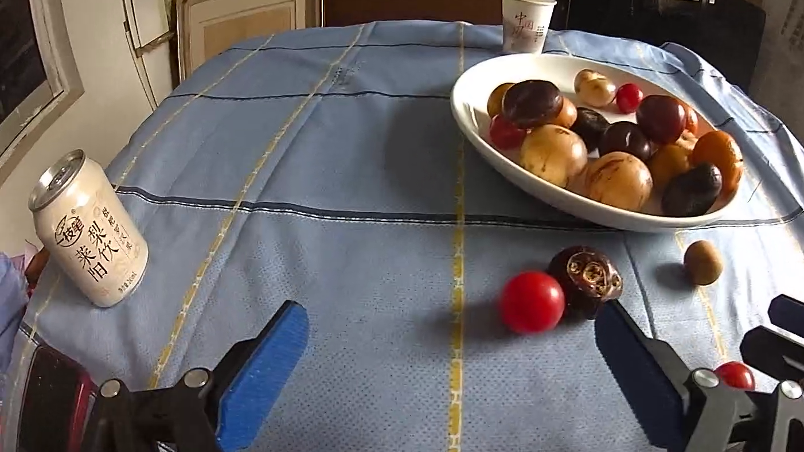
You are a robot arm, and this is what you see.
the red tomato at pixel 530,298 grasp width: 0.03 meters
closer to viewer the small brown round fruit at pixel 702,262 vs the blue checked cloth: the small brown round fruit
